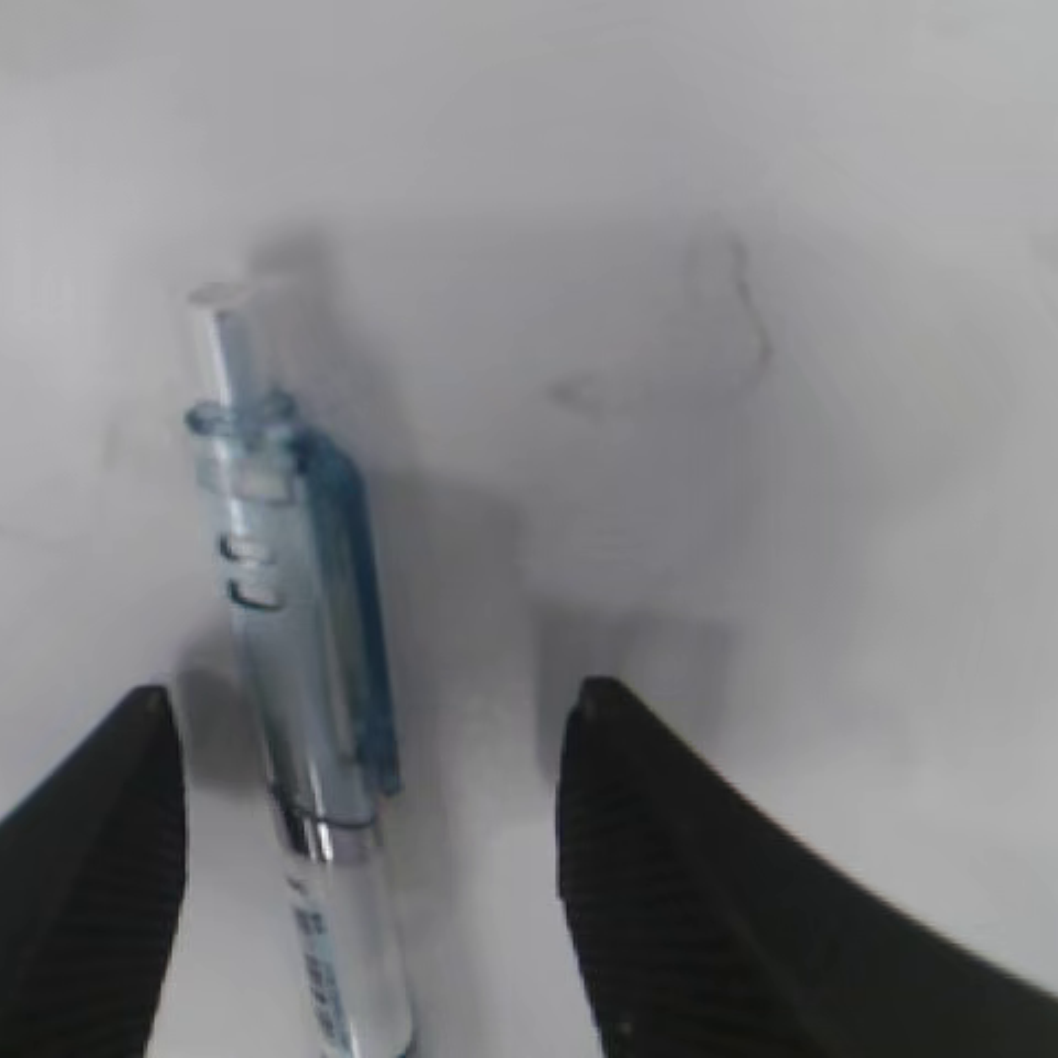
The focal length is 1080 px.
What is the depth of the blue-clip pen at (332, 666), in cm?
11.7
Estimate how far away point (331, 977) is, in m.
0.124
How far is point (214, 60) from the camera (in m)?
0.093
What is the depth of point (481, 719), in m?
0.120
